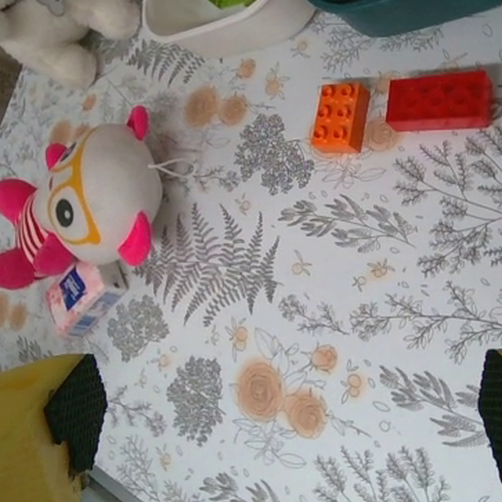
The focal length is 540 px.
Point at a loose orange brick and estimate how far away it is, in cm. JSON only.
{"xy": [340, 115], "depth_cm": 38.7}
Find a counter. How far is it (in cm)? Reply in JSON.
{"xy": [421, 296], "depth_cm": 34.0}
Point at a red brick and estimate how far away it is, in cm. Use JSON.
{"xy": [439, 98], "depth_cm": 34.6}
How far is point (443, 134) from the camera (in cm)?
36.2
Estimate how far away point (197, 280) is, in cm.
44.5
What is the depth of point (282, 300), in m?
0.394
